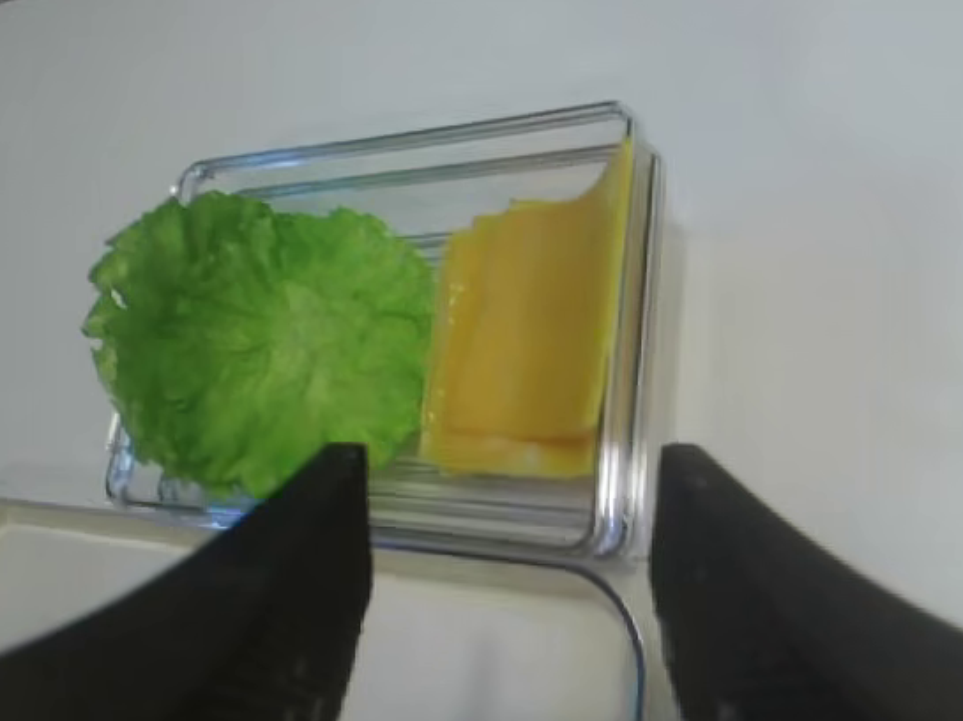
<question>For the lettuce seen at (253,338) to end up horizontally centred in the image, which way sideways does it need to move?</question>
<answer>Right.</answer>
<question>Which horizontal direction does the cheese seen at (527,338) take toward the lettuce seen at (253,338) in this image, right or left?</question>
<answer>Left.</answer>
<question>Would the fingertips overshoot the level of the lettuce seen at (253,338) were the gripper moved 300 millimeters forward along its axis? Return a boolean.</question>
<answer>True</answer>
